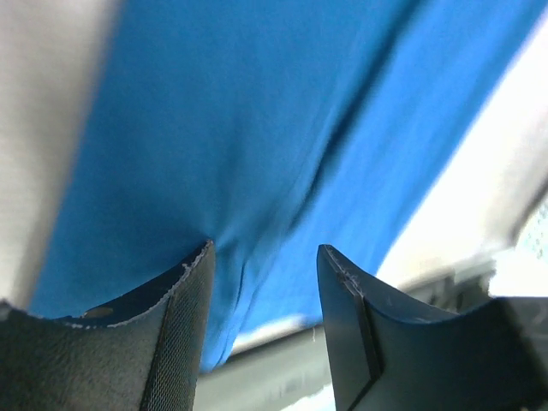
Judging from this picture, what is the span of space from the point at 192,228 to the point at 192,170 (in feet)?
0.088

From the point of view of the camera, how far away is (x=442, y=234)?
0.329 metres

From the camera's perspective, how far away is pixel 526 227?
48.4 centimetres

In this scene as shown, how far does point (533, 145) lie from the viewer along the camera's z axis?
35.2 cm

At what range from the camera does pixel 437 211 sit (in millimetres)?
291

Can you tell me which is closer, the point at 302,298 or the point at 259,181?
the point at 259,181

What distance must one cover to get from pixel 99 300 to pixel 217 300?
0.058m

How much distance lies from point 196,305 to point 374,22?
0.424 ft

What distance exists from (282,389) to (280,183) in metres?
0.196

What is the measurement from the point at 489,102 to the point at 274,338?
0.228 meters

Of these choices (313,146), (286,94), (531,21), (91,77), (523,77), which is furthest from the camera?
(523,77)

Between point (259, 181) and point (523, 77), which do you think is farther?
point (523, 77)

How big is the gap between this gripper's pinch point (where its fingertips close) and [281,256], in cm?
3.9

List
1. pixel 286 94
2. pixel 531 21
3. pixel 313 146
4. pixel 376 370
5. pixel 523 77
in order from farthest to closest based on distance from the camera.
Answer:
pixel 523 77 > pixel 531 21 > pixel 313 146 > pixel 286 94 > pixel 376 370

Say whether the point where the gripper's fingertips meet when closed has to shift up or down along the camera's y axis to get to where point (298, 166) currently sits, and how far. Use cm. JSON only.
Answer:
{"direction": "up", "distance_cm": 3.7}

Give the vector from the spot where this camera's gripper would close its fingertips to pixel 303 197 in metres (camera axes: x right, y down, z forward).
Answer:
(0.018, -0.023, 0.020)

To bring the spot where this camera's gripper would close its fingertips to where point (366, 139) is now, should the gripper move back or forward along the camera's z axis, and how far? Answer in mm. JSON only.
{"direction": "forward", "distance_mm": 27}

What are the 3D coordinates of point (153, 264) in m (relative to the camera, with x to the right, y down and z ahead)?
(-0.050, 0.024, 0.139)

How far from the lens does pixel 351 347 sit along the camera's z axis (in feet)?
0.290

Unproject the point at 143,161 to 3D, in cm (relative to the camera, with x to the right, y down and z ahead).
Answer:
(-4.4, -1.5, 11.2)

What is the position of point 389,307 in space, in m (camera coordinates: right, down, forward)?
(0.026, 0.023, 0.076)

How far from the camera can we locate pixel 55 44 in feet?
0.273

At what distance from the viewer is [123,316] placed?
0.227ft

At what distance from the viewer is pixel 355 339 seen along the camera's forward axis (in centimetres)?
8.4

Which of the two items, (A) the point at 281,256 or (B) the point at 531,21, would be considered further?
(B) the point at 531,21

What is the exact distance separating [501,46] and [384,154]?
105mm

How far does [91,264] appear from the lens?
0.122 meters
